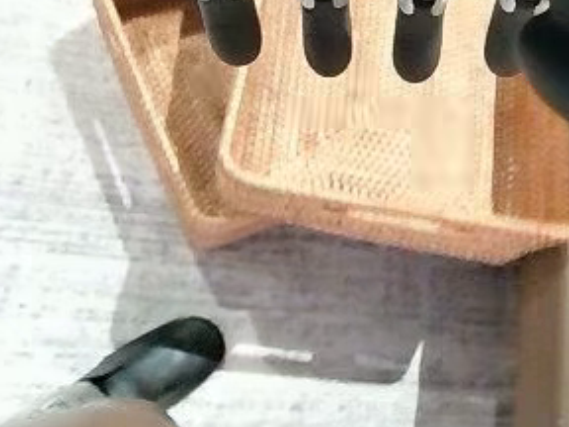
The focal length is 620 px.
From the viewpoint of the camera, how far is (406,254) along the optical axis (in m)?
0.68

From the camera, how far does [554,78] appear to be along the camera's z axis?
0.07 m

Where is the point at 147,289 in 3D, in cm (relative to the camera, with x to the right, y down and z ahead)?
(-13.2, 7.4, 62.8)

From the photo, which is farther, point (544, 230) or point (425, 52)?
point (544, 230)

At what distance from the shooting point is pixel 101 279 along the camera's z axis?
2.045 ft

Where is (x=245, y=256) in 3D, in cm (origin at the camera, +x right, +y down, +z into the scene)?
(-3.8, 4.4, 65.1)

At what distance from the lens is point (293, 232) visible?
2.183ft

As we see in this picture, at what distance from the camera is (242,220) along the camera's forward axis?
561mm

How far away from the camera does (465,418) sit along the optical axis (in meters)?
0.65

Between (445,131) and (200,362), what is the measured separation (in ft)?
1.04

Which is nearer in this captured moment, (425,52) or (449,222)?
(425,52)

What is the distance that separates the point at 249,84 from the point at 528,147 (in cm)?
26.0

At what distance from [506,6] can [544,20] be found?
0.08 metres

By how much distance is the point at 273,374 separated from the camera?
62.8 cm

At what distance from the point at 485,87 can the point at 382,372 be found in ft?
1.02

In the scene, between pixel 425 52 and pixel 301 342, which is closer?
pixel 425 52

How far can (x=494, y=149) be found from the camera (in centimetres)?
57.1
